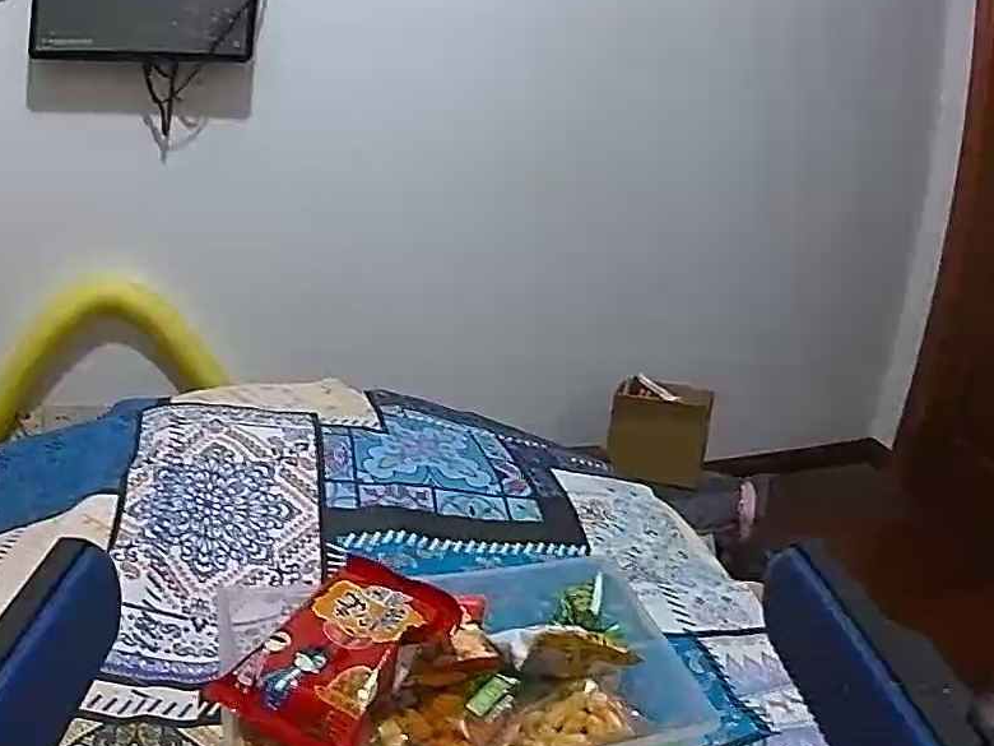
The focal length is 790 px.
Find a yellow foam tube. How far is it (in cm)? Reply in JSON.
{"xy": [93, 300], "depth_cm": 134.0}
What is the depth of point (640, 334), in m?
1.783
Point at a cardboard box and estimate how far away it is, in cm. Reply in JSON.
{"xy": [651, 439], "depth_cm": 150.7}
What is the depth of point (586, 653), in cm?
38.2
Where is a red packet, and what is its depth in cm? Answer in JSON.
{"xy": [312, 686], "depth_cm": 34.1}
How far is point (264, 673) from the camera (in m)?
0.352
